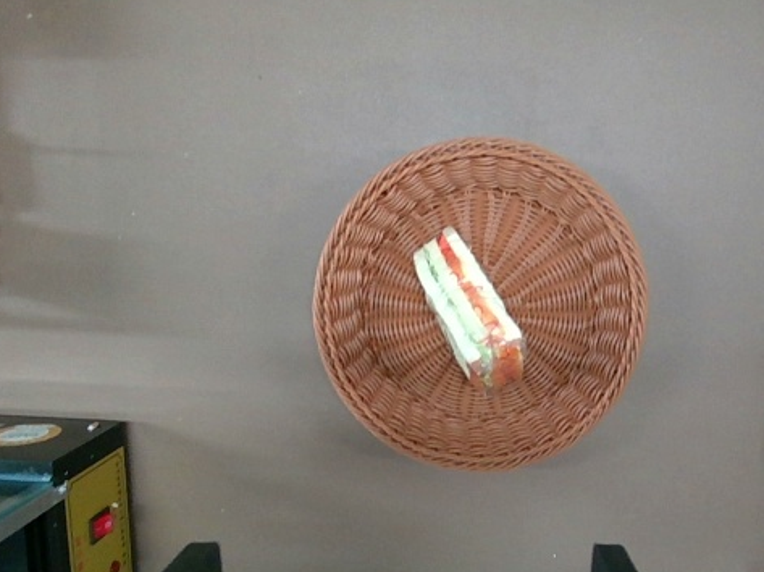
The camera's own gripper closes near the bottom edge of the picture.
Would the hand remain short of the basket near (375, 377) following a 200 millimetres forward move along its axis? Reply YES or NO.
YES.
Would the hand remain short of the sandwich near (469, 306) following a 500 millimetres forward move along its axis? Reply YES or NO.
NO.
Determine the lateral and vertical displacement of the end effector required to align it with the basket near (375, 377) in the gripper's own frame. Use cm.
Aligning the claw with the basket near (375, 377) in gripper coordinates takes 6 centimetres left and 4 centimetres down.
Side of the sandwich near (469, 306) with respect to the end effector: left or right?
Looks like right.
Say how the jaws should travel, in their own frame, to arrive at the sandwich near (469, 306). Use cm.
It's 2 centimetres right, 3 centimetres up and 35 centimetres forward.
